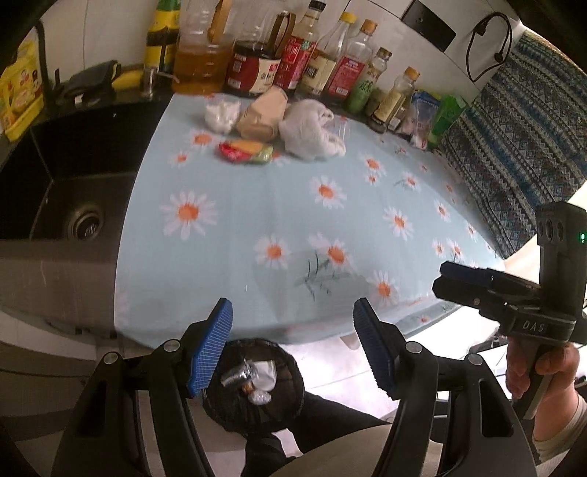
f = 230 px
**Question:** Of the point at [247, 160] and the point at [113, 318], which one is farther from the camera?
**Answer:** the point at [247, 160]

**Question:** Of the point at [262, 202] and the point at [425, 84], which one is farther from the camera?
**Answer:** the point at [425, 84]

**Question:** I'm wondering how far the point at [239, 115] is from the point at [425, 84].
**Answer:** 22.8in

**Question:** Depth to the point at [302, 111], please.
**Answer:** 12.0in

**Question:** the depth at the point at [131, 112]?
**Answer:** 11.8in

